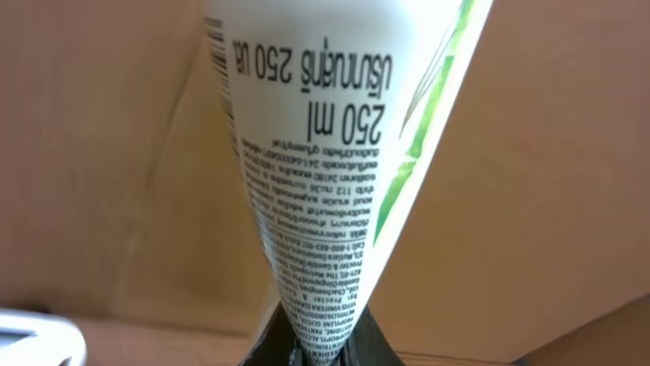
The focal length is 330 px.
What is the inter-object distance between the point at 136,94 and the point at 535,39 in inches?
9.85

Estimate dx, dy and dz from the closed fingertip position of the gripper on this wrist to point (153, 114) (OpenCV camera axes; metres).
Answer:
(-0.107, -0.077, 0.114)

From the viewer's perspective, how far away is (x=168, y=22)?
17.7cm

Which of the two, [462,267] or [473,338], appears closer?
[462,267]

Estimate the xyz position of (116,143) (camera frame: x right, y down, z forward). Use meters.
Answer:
(-0.137, -0.025, 0.218)

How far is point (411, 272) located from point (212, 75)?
28.7 centimetres

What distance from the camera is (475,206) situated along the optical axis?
0.305 m

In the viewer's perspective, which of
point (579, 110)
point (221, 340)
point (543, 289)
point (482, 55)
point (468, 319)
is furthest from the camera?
point (468, 319)

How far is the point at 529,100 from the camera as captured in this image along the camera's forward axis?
23.0cm

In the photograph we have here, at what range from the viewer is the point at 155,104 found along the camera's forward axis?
20.5 centimetres

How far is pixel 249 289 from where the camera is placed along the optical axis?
1.122ft

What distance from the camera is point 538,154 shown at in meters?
0.264

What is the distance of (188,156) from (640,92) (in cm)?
32.5

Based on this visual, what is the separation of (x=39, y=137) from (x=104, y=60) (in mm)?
74

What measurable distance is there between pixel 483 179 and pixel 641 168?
0.457ft

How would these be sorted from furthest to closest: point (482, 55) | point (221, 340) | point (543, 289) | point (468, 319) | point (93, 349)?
point (468, 319), point (543, 289), point (221, 340), point (93, 349), point (482, 55)

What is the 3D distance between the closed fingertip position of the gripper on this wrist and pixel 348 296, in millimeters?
33

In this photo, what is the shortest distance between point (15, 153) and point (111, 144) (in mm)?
59

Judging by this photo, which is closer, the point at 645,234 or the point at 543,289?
the point at 645,234

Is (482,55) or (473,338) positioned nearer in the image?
(482,55)

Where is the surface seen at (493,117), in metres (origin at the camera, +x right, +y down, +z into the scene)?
(0.125, -0.047, 0.239)

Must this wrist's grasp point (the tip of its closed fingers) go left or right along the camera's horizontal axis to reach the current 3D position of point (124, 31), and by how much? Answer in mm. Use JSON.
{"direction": "left", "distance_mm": 107}

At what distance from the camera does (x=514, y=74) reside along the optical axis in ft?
0.715

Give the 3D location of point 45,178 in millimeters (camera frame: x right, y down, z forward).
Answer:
(-192, -2, 227)

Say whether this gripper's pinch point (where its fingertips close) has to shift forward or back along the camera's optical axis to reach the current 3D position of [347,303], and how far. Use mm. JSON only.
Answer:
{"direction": "back", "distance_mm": 30}

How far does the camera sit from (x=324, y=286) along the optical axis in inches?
2.45

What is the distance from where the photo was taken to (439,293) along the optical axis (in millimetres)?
403
